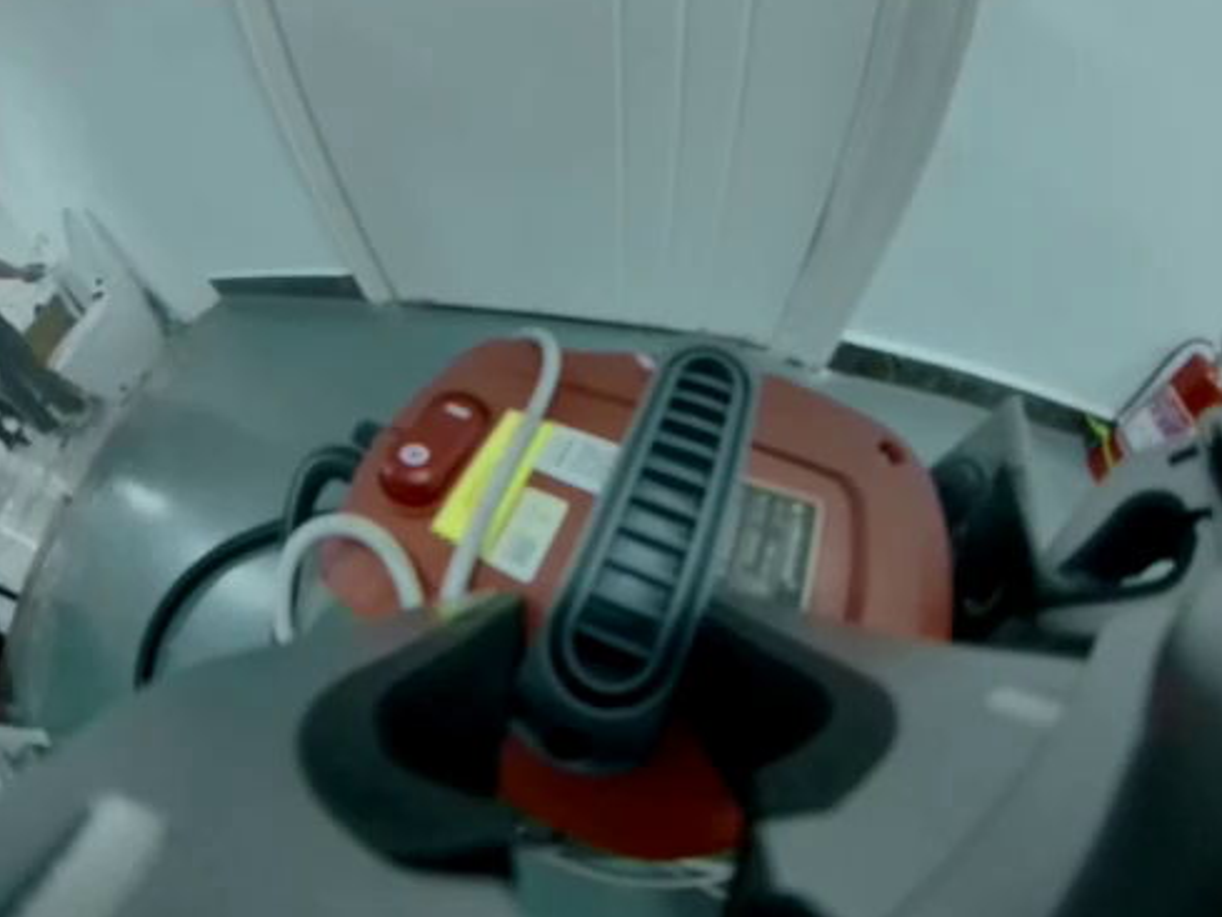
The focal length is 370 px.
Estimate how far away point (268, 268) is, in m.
0.88
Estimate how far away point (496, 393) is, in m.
0.17
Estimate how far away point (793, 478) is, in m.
0.13
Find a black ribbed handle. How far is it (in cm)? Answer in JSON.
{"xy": [643, 495], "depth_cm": 9.0}
